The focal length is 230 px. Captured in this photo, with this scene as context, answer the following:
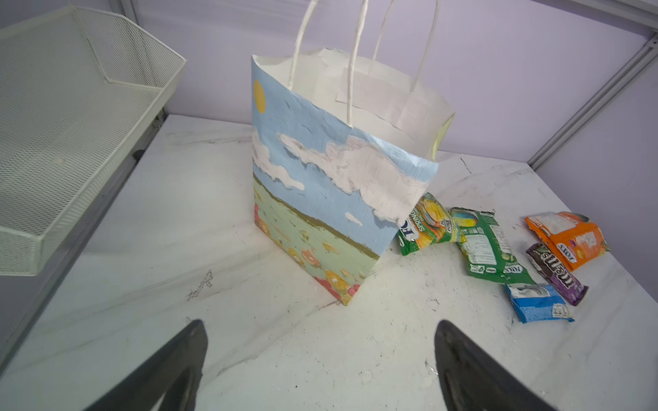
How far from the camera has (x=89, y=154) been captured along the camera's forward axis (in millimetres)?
292

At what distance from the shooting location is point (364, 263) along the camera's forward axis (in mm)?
281

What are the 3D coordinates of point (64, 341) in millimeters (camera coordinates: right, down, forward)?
(-308, 156, 275)

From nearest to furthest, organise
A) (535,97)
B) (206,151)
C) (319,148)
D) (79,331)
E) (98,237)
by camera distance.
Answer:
(319,148) → (79,331) → (98,237) → (206,151) → (535,97)

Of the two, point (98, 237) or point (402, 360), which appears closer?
point (402, 360)

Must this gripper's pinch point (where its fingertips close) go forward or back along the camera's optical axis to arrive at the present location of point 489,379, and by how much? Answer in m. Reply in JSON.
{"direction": "back", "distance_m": 0.029}

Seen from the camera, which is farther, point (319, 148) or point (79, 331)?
point (79, 331)

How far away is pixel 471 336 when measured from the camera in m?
0.372

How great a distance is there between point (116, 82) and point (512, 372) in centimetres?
76.6

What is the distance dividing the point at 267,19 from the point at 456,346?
1.979ft

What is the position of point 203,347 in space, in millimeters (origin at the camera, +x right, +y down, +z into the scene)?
(-48, 54, 92)

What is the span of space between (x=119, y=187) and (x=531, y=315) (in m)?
0.762

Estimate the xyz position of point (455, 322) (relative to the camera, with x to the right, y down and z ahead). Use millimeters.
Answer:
(220, 186, 382)

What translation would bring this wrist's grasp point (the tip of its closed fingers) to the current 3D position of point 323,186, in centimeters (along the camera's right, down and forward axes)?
(0.1, -6.7, 15.9)

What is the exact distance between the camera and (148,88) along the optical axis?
1.296 feet

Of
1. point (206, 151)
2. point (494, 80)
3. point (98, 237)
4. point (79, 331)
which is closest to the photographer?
point (79, 331)

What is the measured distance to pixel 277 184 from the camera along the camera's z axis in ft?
0.985

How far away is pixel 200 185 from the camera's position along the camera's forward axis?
0.457m

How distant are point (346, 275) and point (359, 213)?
0.112 m

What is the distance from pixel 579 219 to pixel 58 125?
3.328ft

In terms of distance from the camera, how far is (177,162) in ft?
1.585

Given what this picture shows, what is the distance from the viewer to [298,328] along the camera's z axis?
33.2 cm

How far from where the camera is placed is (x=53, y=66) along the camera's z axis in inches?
11.83

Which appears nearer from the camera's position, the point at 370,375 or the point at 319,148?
the point at 319,148

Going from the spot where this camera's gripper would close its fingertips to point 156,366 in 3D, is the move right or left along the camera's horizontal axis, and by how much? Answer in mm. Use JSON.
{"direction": "left", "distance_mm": 49}

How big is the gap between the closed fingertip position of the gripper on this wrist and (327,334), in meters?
0.272

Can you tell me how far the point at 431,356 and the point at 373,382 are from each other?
0.100 metres
